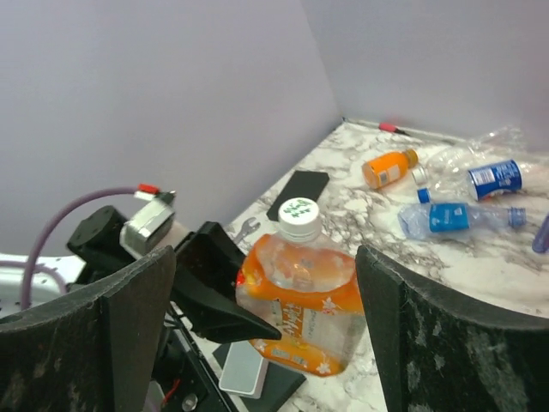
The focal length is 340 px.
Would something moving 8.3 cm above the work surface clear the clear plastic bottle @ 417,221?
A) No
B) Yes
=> B) Yes
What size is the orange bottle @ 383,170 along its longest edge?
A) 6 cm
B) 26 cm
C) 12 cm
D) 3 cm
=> C) 12 cm
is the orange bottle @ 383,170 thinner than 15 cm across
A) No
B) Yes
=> B) Yes
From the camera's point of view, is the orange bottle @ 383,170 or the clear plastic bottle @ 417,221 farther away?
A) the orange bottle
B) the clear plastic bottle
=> A) the orange bottle
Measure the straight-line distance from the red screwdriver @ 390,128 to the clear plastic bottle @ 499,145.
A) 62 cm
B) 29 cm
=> B) 29 cm
